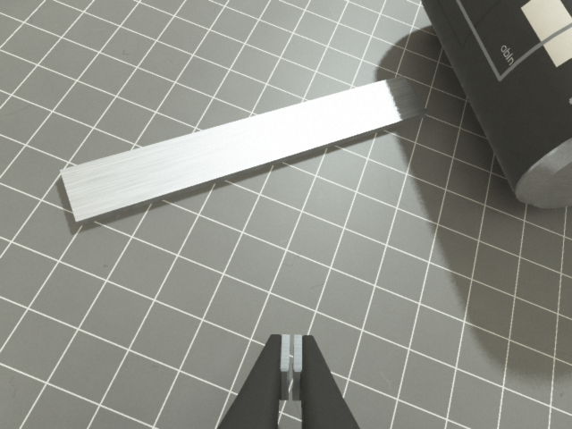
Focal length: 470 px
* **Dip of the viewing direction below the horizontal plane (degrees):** 63
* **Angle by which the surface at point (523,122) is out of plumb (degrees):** 3
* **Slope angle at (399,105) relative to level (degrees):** 0
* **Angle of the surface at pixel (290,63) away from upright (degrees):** 90
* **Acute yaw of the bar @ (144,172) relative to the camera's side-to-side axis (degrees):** 25
